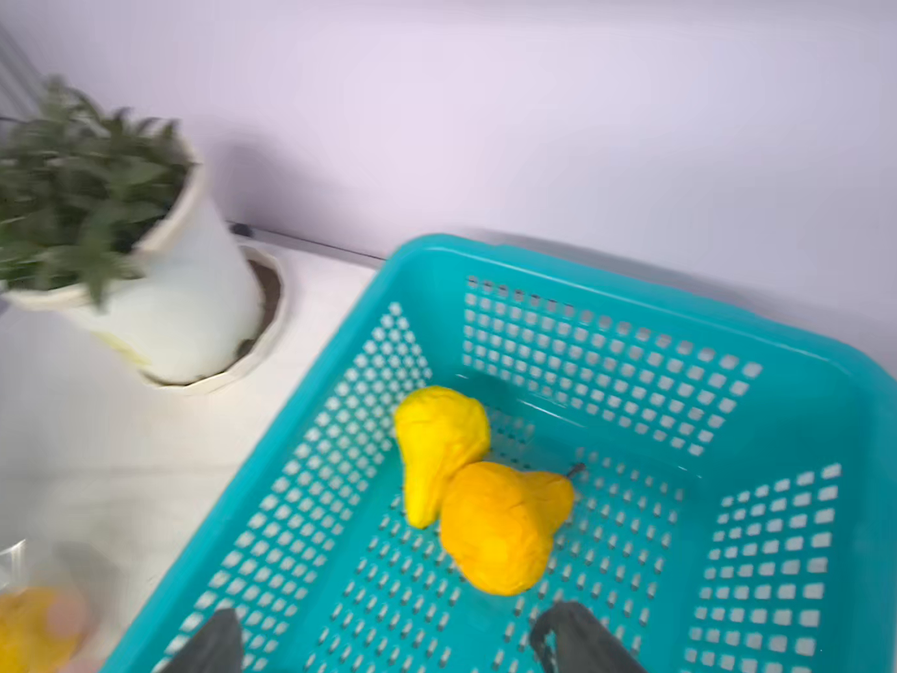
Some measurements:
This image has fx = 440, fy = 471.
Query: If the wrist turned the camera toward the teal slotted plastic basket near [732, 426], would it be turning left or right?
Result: right
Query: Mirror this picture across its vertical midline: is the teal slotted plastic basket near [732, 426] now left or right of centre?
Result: left
